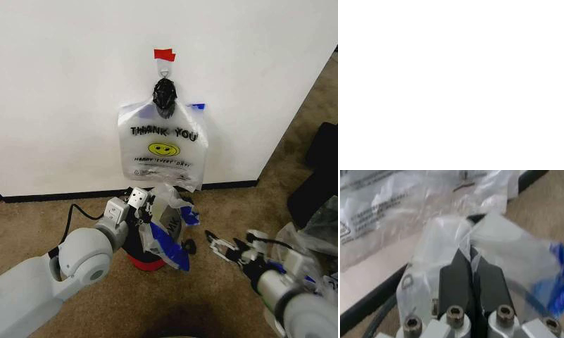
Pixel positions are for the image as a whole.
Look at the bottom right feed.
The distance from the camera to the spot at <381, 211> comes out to twelve inches.
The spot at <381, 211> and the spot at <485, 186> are seven inches apart.
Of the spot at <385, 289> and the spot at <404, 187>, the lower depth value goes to the spot at <404, 187>.
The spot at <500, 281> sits four inches from the camera.
